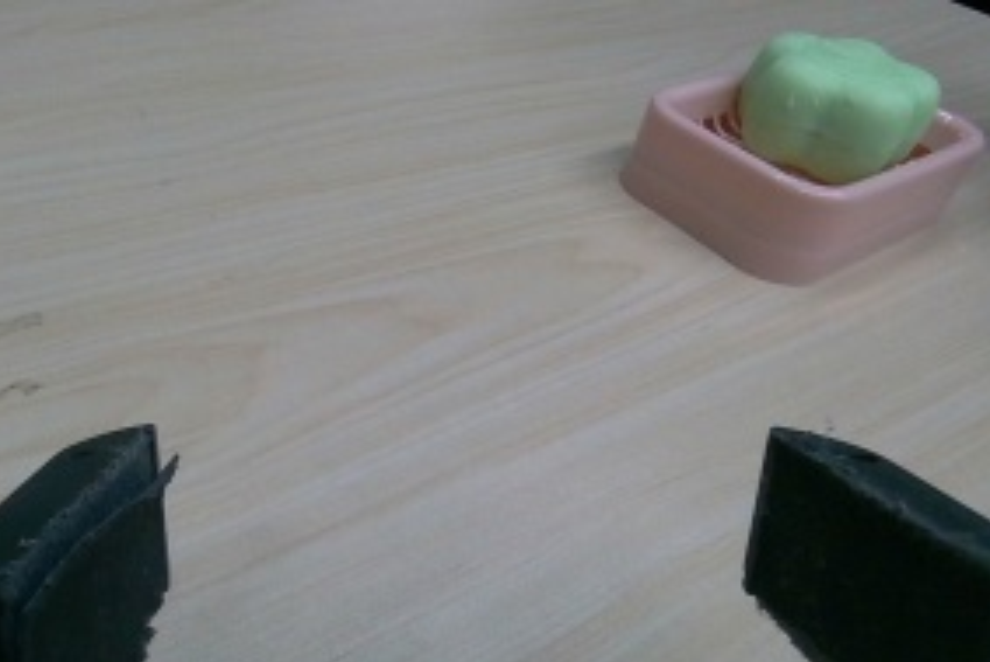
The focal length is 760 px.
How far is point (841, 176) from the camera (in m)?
0.266
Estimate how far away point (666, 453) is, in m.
0.202
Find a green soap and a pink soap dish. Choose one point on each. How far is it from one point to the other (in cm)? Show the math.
Green soap: at (837, 103), depth ~ 25.7 cm
Pink soap dish: at (792, 225), depth ~ 25.1 cm
Offset across the image ~ 4.8 cm
Depth offset = 25.7 - 25.1 = 0.6 cm
Total distance = sqrt(offset across the image**2 + depth offset**2) = sqrt(4.8**2 + 0.6**2) = 4.8 cm
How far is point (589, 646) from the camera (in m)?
0.162
